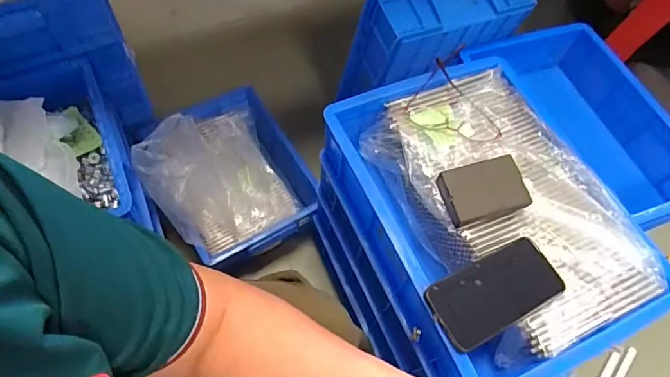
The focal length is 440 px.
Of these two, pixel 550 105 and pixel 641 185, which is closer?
pixel 641 185

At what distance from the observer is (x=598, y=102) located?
872 mm

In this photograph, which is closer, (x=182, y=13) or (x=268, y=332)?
(x=268, y=332)

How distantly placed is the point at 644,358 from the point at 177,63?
127.4 centimetres

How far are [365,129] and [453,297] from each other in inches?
10.93

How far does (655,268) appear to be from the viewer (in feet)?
1.710

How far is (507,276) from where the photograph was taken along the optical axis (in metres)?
0.503

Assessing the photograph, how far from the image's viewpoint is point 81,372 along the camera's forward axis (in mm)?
217

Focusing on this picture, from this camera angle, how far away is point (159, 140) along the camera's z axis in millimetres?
695

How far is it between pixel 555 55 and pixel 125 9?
1.023 metres

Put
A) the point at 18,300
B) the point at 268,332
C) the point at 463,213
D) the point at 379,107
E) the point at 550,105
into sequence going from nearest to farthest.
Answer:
1. the point at 18,300
2. the point at 268,332
3. the point at 463,213
4. the point at 379,107
5. the point at 550,105

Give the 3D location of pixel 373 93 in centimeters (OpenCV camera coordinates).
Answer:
(5.5, -13.4, 62.3)

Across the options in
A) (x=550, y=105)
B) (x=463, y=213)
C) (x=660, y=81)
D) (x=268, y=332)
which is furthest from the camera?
(x=660, y=81)

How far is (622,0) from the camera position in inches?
44.56

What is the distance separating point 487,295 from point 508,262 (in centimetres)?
5.6

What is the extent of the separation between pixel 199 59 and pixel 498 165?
3.059ft

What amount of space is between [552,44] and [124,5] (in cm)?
101.2

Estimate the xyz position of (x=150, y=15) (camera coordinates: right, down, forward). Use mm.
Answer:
(-484, -454, 1158)

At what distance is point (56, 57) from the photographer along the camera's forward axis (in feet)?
2.219

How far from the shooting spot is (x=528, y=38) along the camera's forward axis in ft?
2.920

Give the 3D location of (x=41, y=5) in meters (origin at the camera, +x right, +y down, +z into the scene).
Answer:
(-0.416, -0.259, 0.627)

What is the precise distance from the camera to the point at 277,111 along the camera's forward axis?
1.368 meters

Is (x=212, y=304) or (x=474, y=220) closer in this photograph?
(x=212, y=304)
